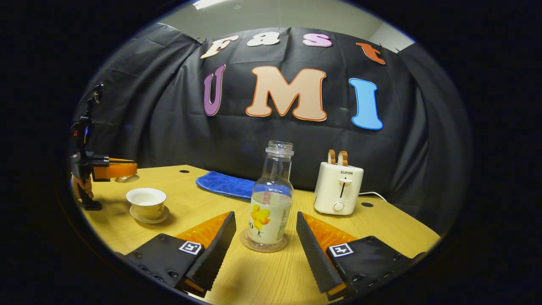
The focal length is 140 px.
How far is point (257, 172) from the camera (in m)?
0.64
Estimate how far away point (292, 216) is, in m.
0.33
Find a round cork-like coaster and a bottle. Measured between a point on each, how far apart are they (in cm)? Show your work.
Round cork-like coaster: at (264, 245), depth ≈ 17.6 cm
Bottle: at (271, 198), depth ≈ 16.6 cm
Difference across the image ≈ 10.5 cm
Depth difference = 17.6 − 16.6 = 1.0 cm
Distance = √(difference across the image² + depth difference²) = √(10.5² + 1.0²) = 10.5 cm
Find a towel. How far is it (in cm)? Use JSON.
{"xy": [225, 184], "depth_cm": 45.0}
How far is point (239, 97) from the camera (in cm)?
62.8
